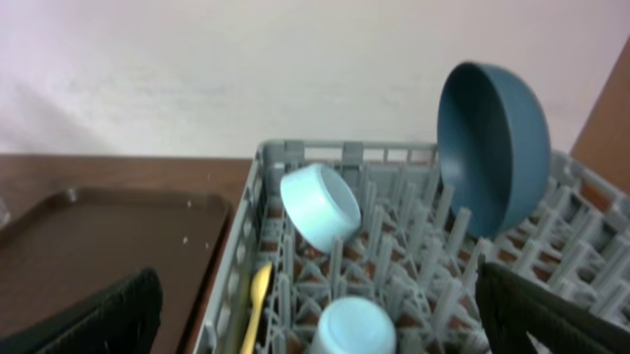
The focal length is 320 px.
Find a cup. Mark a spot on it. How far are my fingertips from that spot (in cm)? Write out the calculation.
Where the fingertips would meet: pixel (311, 292), depth ≈ 9.5 cm
Cup: pixel (320, 203), depth ≈ 36.4 cm
Ahead = object depth - fingertip depth = 36.4 - 9.5 = 26.9 cm
Right of the fingertips ≈ 1.0 cm
Down from the fingertips ≈ -0.4 cm
Straight-line distance = sqrt(ahead^2 + right^2 + down^2) = sqrt(26.9^2 + 1.0^2 + (-0.4)^2) = 26.9 cm
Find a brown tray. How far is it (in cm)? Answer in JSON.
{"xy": [94, 234], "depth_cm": 45.3}
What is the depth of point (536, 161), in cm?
28.1
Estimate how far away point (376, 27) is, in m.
0.531
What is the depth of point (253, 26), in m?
0.528
